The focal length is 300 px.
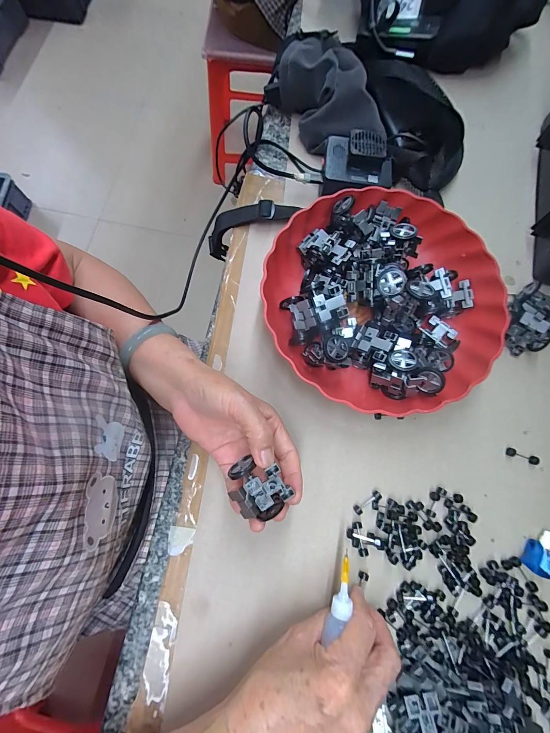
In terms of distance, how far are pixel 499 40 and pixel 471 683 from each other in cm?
75.7

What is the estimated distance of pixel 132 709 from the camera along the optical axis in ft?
0.859

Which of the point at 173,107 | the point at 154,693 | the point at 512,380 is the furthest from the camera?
the point at 173,107

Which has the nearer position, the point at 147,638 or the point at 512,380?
the point at 147,638

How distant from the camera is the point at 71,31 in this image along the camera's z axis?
1436 mm

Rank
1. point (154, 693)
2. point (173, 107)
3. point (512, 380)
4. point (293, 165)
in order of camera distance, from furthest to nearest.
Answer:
point (173, 107) → point (293, 165) → point (512, 380) → point (154, 693)

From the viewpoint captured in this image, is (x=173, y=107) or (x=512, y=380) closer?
(x=512, y=380)

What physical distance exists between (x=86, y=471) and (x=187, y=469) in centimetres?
11.0

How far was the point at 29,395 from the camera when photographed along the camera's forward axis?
198 millimetres

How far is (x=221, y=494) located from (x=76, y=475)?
142mm

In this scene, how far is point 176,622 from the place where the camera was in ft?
0.905

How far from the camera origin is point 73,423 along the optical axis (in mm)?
216

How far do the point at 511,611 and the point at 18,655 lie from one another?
15.22 inches

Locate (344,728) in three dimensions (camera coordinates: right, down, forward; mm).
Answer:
(45, 232, 195)

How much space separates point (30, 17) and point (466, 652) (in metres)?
2.594

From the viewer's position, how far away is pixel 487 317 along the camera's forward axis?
1.048 feet

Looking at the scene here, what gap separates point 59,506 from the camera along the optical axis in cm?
19.1

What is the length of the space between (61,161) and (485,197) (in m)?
1.812

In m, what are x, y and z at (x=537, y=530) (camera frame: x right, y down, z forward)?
(0.260, 0.163, 0.301)

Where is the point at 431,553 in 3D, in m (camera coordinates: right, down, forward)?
(0.149, 0.179, 0.289)

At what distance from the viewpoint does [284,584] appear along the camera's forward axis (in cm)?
28.1

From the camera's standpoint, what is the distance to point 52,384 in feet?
0.717

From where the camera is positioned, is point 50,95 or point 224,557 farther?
point 50,95
